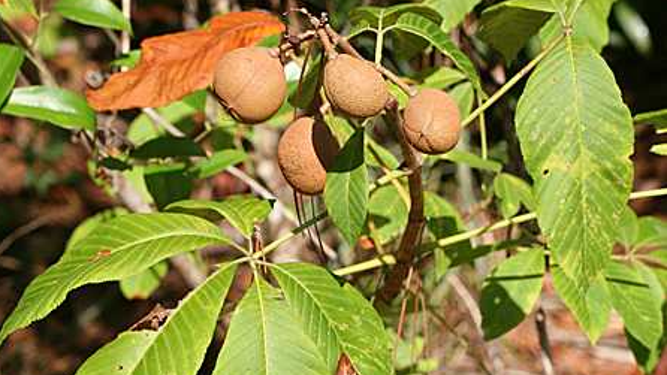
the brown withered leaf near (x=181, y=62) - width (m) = 0.031
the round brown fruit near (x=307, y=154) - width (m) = 0.024
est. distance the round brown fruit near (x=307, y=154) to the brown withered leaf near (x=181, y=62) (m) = 0.134
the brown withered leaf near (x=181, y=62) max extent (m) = 0.103
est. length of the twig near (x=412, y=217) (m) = 0.098
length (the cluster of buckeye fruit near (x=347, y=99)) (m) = 0.105
